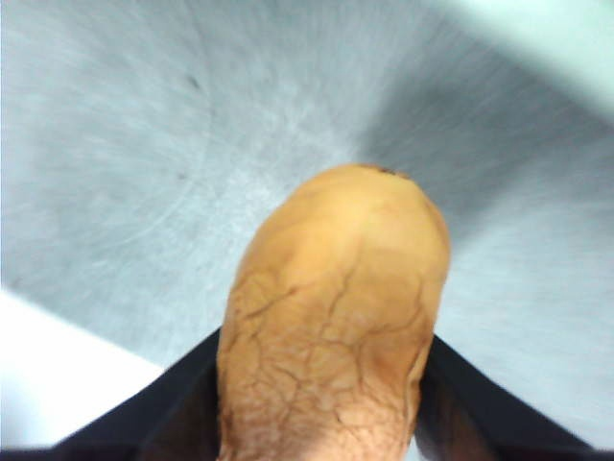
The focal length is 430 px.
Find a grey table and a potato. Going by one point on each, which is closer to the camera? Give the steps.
Grey table: pixel (145, 144), depth ~ 18.8 cm
Potato: pixel (336, 318), depth ~ 8.5 cm
Compare the depths: 8.5 < 18.8
Answer: potato
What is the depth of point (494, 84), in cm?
16.2
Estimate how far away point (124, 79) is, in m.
0.179
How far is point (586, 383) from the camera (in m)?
0.203
